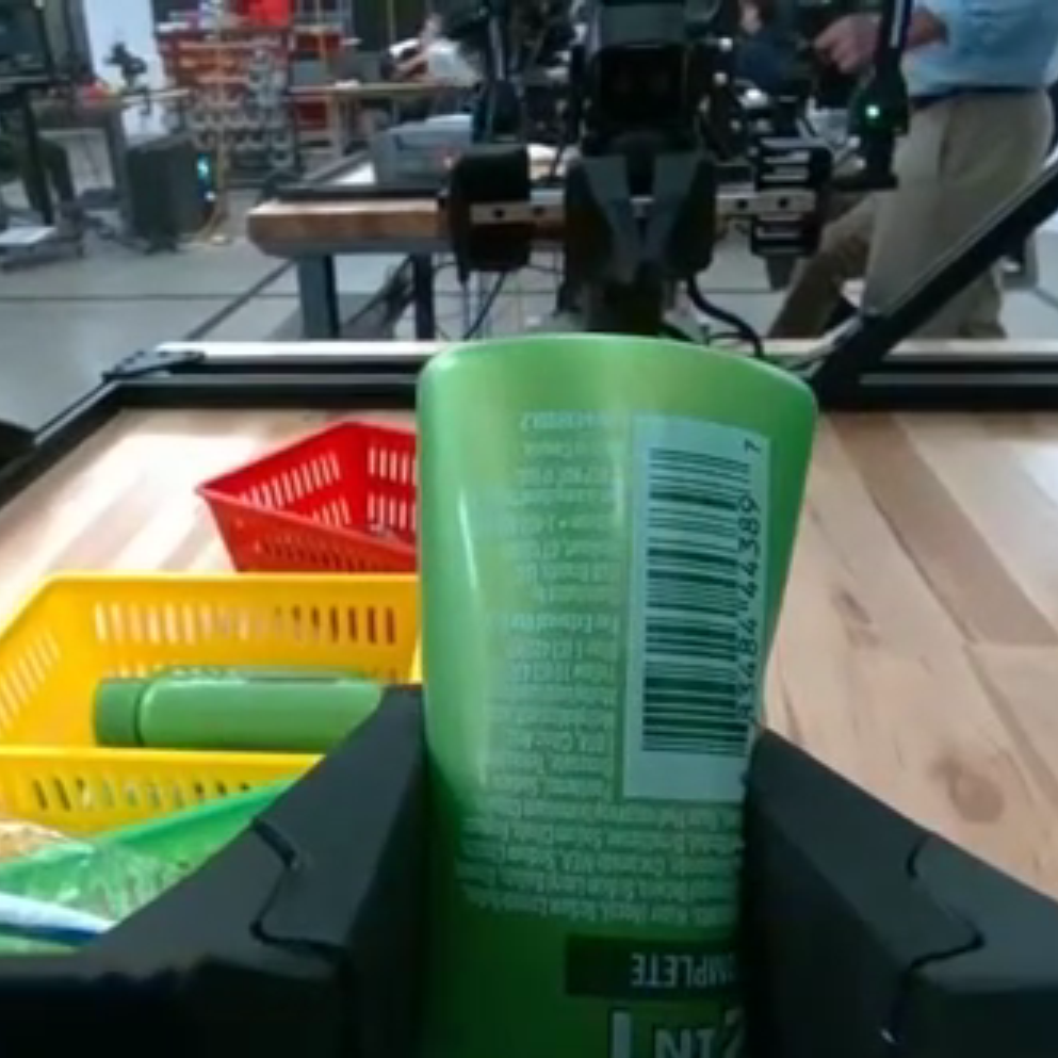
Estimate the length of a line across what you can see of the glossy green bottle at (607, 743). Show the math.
True size ~ 2.7 cm
Opposite edges: (425, 741), (751, 746)
Size in pixels = sqrt((751 - 425)**2 + (746 - 741)**2) = 326 px
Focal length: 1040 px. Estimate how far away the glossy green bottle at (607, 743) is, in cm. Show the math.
Distance = focal length * true size / size in pixels = 1040 * 2.7 / 326 = 8.6 cm
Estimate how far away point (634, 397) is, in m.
0.09
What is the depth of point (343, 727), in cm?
33.5
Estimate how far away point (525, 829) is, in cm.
8.2
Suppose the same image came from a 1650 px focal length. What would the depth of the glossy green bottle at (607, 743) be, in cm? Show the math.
Distance = focal length * true size / size in pixels = 1650 * 2.7 / 326 = 13.7 cm
